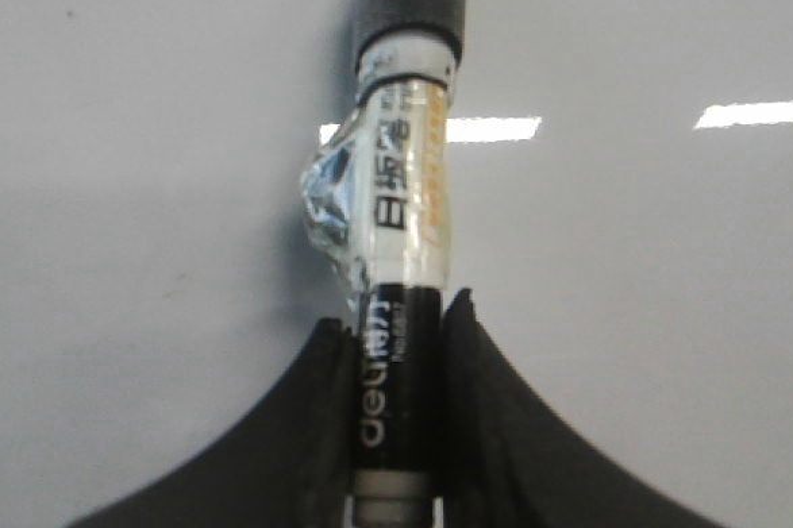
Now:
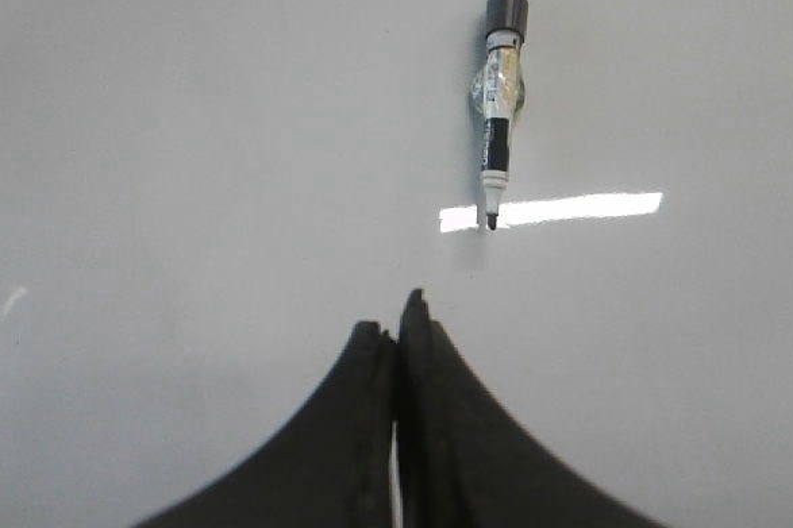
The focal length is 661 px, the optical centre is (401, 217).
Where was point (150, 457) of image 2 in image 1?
out of view
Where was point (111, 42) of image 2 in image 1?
out of view
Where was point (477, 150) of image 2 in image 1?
hidden
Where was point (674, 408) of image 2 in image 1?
out of view
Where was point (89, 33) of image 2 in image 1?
out of view
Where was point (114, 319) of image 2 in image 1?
out of view
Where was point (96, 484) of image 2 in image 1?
out of view
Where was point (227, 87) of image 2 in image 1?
out of view
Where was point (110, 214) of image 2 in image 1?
out of view
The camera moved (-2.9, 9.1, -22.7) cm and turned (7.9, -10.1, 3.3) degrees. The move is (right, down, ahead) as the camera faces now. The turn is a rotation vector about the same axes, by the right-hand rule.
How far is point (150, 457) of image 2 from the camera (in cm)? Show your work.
Same point in image 1: out of view, so can't triangulate
Estimated depth ≈ 35.8 cm
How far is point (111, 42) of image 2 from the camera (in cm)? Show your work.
Same point in image 1: out of view, so can't triangulate
Estimated depth ≈ 38.1 cm
